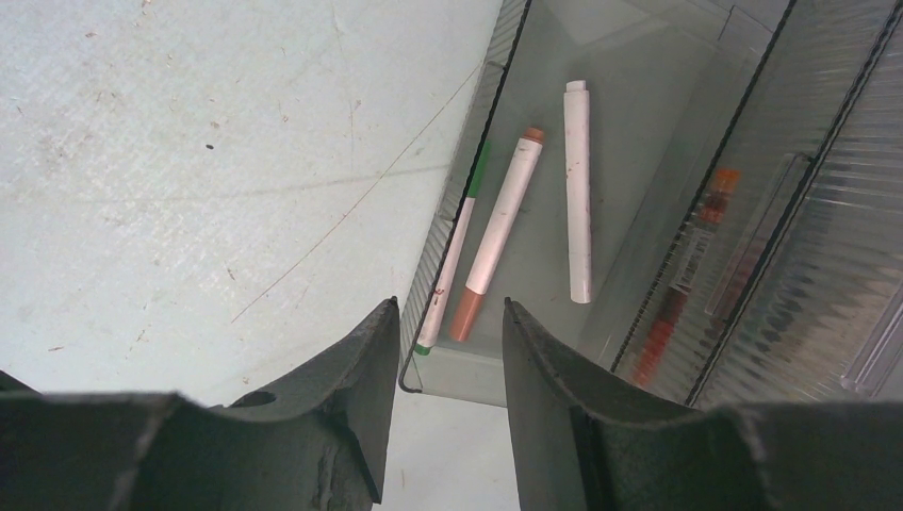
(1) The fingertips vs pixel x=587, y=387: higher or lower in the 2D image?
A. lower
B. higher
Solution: B
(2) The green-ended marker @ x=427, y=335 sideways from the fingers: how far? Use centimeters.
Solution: 1.4 cm left
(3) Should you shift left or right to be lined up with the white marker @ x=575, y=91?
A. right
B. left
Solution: A
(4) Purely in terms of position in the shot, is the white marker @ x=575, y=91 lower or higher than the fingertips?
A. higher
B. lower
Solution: A
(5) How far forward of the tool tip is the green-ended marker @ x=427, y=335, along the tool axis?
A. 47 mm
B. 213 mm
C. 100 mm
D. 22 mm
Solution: A
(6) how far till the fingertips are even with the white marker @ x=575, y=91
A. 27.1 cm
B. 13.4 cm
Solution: B
